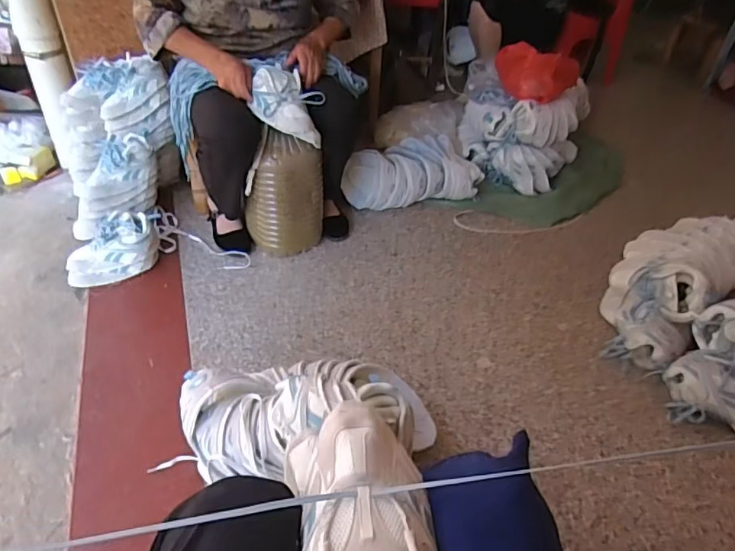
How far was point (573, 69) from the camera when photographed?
61.13 inches

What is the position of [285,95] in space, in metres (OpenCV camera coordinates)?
(-0.179, -0.395, 1.144)

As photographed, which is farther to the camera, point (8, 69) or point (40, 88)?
point (8, 69)

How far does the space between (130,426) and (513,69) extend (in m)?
1.34

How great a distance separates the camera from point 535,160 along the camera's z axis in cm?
164.5

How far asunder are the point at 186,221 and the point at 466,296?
2.598ft

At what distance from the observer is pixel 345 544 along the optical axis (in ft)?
1.44

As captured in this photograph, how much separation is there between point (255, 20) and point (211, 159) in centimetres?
33.0

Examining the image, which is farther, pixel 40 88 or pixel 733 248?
pixel 40 88

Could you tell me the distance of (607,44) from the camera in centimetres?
233.7

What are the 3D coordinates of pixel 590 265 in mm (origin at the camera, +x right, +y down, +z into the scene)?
(623, -27, 1433)

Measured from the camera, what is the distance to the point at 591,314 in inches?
51.19

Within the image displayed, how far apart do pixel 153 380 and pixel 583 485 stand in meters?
0.86

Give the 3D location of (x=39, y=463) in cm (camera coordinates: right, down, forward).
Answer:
(-59.7, 34.3, 96.7)

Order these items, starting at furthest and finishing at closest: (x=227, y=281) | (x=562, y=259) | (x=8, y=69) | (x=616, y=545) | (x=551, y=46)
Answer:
(x=551, y=46)
(x=8, y=69)
(x=562, y=259)
(x=227, y=281)
(x=616, y=545)

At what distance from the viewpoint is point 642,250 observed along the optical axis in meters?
1.16

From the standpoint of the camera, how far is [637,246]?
3.903 ft

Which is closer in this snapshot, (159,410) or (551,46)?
(159,410)

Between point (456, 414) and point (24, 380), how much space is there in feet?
2.94

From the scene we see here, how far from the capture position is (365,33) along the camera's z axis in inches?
61.75

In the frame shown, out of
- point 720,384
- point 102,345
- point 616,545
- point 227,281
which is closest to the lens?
point 616,545

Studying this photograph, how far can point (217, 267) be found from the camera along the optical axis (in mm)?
1343

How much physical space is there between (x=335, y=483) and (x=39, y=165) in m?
1.62
